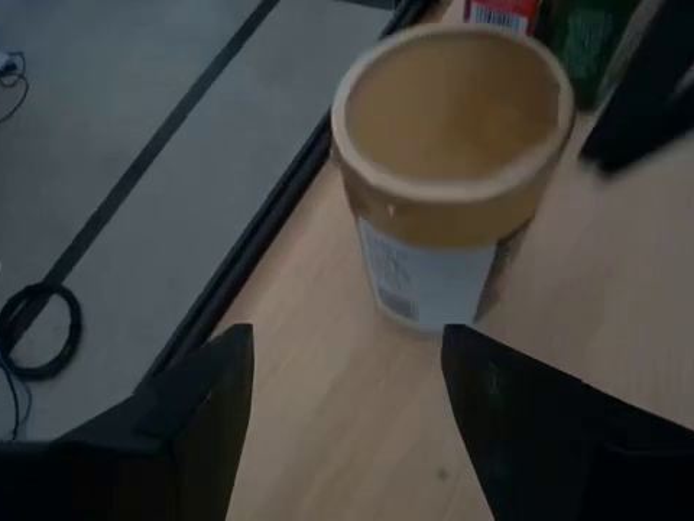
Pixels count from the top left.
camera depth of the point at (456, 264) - 126 mm
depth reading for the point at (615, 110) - 99 mm
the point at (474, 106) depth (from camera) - 127 mm
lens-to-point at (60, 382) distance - 1211 mm
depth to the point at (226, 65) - 1680 mm
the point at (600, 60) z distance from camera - 224 mm
